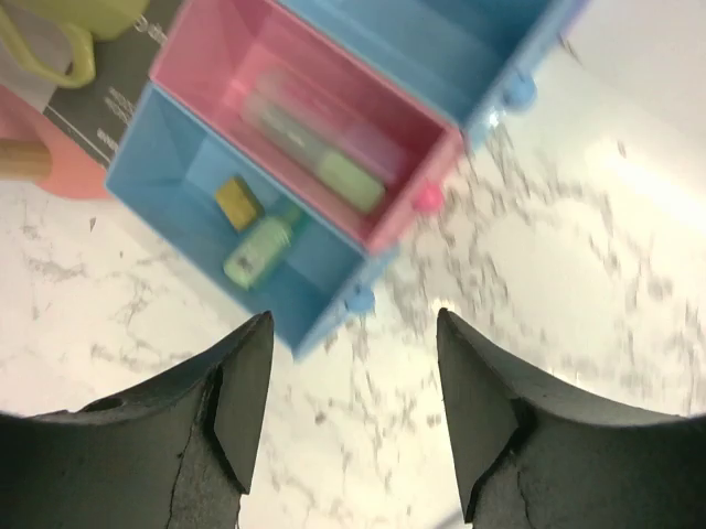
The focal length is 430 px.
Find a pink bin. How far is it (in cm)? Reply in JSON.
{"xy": [234, 54], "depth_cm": 29.0}
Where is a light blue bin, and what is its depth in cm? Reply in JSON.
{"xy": [170, 165], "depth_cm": 30.6}
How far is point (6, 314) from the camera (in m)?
0.402
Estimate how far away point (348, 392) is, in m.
0.319
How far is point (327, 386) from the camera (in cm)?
32.2
